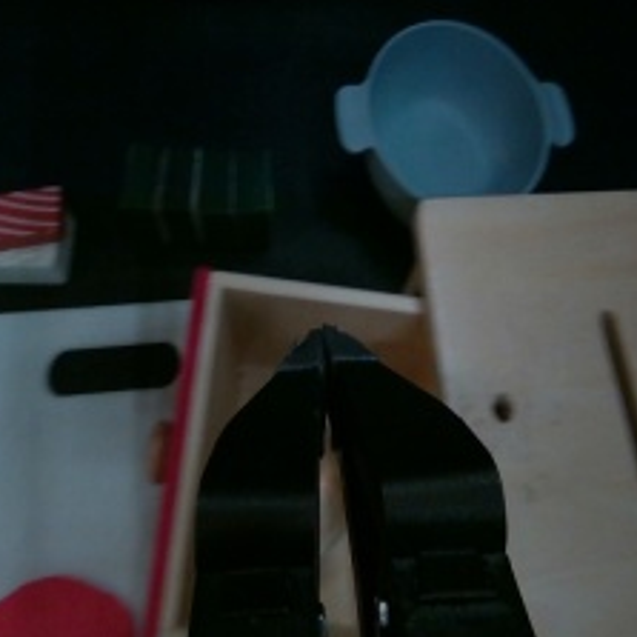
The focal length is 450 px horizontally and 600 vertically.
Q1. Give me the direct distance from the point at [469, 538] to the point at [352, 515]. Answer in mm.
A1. A string stretched from the point at [469, 538] to the point at [352, 515] would measure 44 mm.

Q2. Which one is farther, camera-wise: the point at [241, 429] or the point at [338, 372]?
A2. Between the point at [241, 429] and the point at [338, 372], the object deeper in the scene is the point at [338, 372].

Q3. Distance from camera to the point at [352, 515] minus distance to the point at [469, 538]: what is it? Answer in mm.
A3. The camera's distance to the point at [352, 515] is greater than its distance to the point at [469, 538] by 40 mm.

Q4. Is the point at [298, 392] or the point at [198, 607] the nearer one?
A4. Out of the point at [298, 392] and the point at [198, 607], closest to the camera is the point at [198, 607].

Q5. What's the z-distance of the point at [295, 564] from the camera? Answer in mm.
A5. From the viewpoint of this photo, the point at [295, 564] is 72 mm away.

